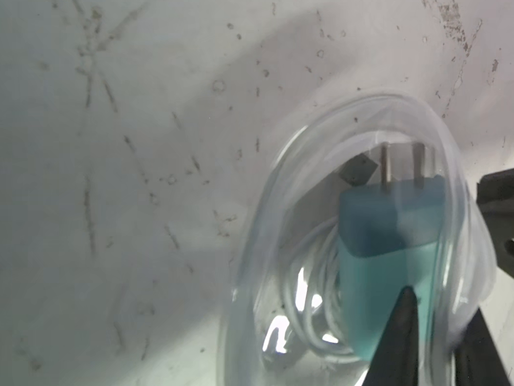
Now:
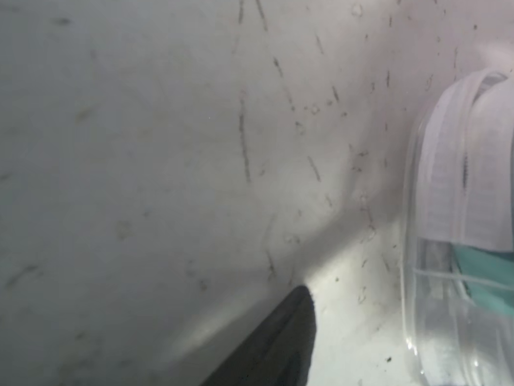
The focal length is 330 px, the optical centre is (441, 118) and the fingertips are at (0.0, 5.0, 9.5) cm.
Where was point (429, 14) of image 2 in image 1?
[303, 82]
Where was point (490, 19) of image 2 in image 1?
[376, 81]
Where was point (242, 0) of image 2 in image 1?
[89, 88]
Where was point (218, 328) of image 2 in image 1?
out of view
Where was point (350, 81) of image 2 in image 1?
[213, 150]
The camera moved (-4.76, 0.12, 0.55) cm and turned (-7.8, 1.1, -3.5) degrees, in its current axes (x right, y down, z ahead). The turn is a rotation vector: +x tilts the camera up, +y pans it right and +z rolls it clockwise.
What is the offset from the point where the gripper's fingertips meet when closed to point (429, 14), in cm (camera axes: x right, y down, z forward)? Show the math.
Match in image 1: (303, 82)
Lens distortion: small
Corrected for the turn = (303, 82) rotated by (7.8, -1.1, 3.5) degrees = (296, 26)
Disparity in x = 296 - 429 = -133 px
Pixels from centre = 296 - 441 = -145 px
Depth = (focal length * move right - pixels from centre * move ahead) / disparity = (330 * (-4.76) - (-145) * 0.55) / (-133) = (-1570.8 - (-79.75)) / (-133) = -1491.05 / (-133) = 11.2 cm
Right of the camera: about -0.4 cm
Down from the camera: about -3.3 cm
Offset = (right, down, depth) - fingertips = (-0.4, -3.3, 11.2) - (0.0, 5.0, 9.5) = (-0.4, -8.3, 1.7) cm
Between the fingers? no
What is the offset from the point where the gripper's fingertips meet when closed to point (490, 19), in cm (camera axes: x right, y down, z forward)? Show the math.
Match in image 1: (376, 81)
Lens distortion: small
Corrected for the turn = (376, 81) rotated by (7.8, -1.1, 3.5) degrees = (371, 30)
Disparity in x = 371 - 490 = -119 px
Pixels from centre = 371 - 441 = -70 px
Depth = (focal length * move right - pixels from centre * move ahead) / disparity = (330 * (-4.76) - (-70) * 0.55) / (-119) = (-1570.8 - (-38.5)) / (-119) = -1532.3 / (-119) = 12.9 cm
Right of the camera: about 1.9 cm
Down from the camera: about -3.6 cm
Offset = (right, down, depth) - fingertips = (1.9, -3.6, 12.9) - (0.0, 5.0, 9.5) = (1.9, -8.6, 3.4) cm
Between the fingers? no
